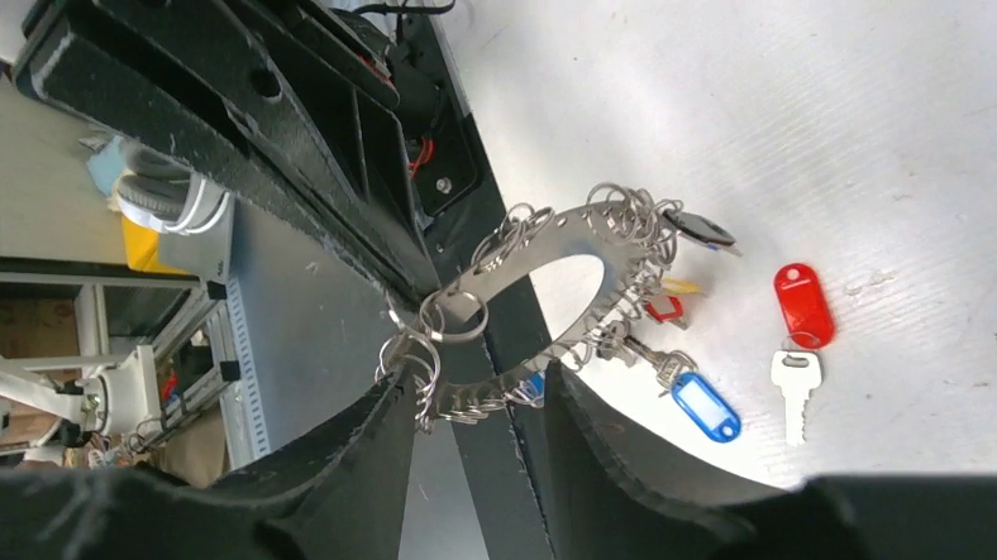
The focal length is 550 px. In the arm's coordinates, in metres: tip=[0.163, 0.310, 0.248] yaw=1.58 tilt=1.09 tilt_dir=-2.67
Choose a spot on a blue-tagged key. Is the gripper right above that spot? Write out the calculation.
Blue-tagged key: at (709, 410)
Spot straight below the gripper: (740, 348)
Error right in the image ≈ -0.019 m
Error up in the image ≈ -0.038 m
Image right, in the arm's axes = (cos(yaw), sin(yaw)) = (cos(1.58), sin(1.58)) = (-0.009, 1.000)
Image up, in the arm's axes = (-sin(yaw), cos(yaw)) = (-1.000, -0.009)
Move = error right × image right + error up × image up = -0.019 × (-0.009, 1.000) + (-0.038) × (-1.000, -0.009) = (0.038, -0.019) m
Target = tip + move = (0.163, 0.310) + (0.038, -0.019) = (0.201, 0.291) m
Length of the move = √(0.038² + (-0.019)²) = 0.042 m
Lined up (within 0.02 m)? 0.042 ≥ 0.02, so no
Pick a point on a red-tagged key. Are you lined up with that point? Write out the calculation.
Red-tagged key: at (805, 310)
Spot straight below the gripper: (740, 348)
Error right in the image ≈ 0.035 m
Error up in the image ≈ 0.023 m
Image right, in the arm's axes = (cos(yaw), sin(yaw)) = (cos(1.58), sin(1.58)) = (-0.009, 1.000)
Image up, in the arm's axes = (-sin(yaw), cos(yaw)) = (-1.000, -0.009)
Move = error right × image right + error up × image up = 0.035 × (-0.009, 1.000) + 0.023 × (-1.000, -0.009) = (-0.023, 0.035) m
Target = tip + move = (0.163, 0.310) + (-0.023, 0.035) = (0.140, 0.345) m
Length of the move = √((-0.023)² + 0.035²) = 0.042 m
Lined up (within 0.02 m)? 0.042 ≥ 0.02, so no
